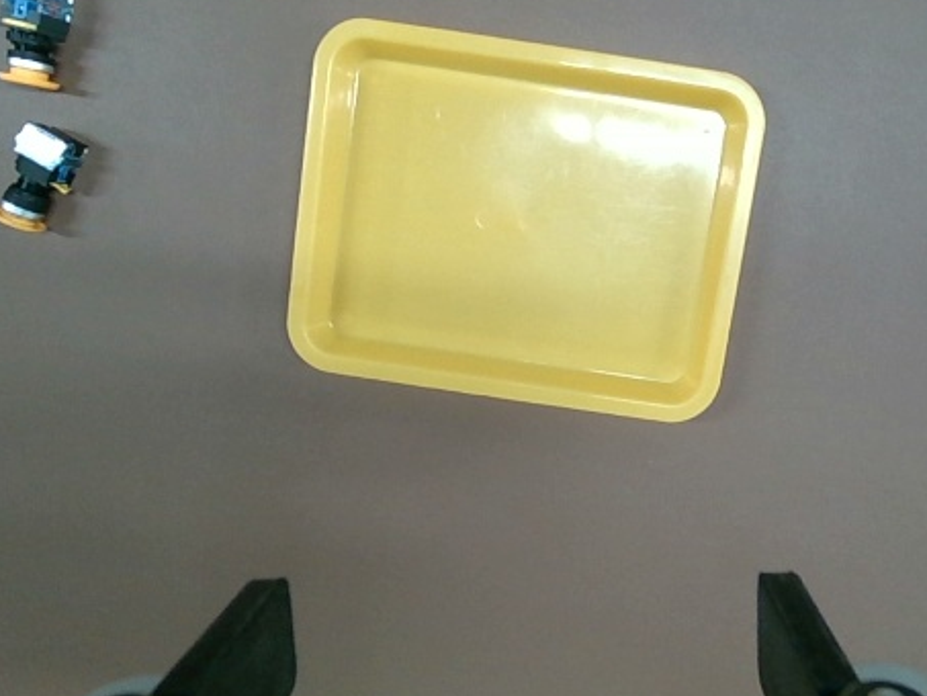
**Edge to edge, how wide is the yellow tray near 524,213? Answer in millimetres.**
331

